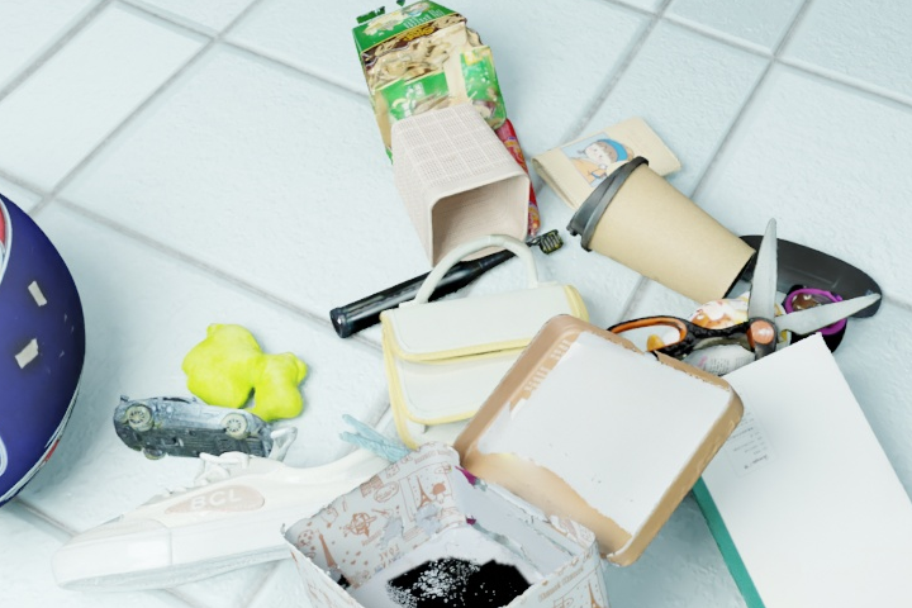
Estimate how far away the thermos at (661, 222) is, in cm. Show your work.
Edges: (594, 188), (726, 296)
True size across the line of sight ≈ 14.2 cm
Size in the image = √((726 − 594)² + (296 − 188)²) = 171 px
Focal length ≈ 1160 px
Distance from the camera = focal length × true size / size in the image = 1160 × 14.2 / 171 = 96.3 cm
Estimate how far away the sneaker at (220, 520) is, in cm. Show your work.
Edges: (57, 549), (389, 463)
True size across the line of sight ≈ 23.7 cm
Size in the image = √((389 − 57)² + (549 − 463)²) = 343 px
Distance from the camera = focal length × true size / size in the image = 1160 × 23.7 / 343 = 80.2 cm
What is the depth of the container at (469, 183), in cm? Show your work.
Edges: (442, 108), (478, 239)
True size across the line of sight ≈ 11.6 cm
Size in the image = √((478 − 442)² + (239 − 108)²) = 136 px
Distance from the camera = focal length × true size / size in the image = 1160 × 11.6 / 136 = 98.9 cm
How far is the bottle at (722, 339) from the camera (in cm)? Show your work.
Edges: (646, 348), (790, 314)
True size across the line of sight ≈ 11.6 cm
Size in the image = √((790 − 646)² + (348 − 314)²) = 148 px
Distance from the camera = focal length × true size / size in the image = 1160 × 11.6 / 148 = 90.9 cm
